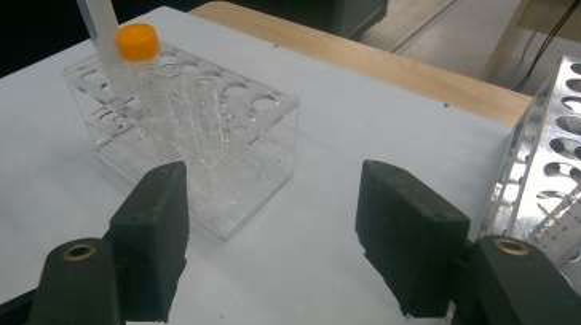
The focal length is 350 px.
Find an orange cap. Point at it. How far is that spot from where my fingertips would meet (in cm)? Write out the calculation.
Where the fingertips would meet: pixel (276, 211), depth ≈ 11.2 cm
Orange cap: pixel (138, 39), depth ≈ 17.5 cm
Forward = object depth - fingertip depth = 17.5 - 11.2 = 6.3 cm
Right of the fingertips ≈ -6.5 cm
Down from the fingertips ≈ -8.4 cm
Straight-line distance = sqrt(forward^2 + right^2 + down^2) = sqrt(6.3^2 + (-6.5)^2 + (-8.4)^2) = 12.3 cm
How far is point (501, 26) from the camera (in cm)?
196.8
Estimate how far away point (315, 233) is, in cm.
24.0
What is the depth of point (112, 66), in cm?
20.5
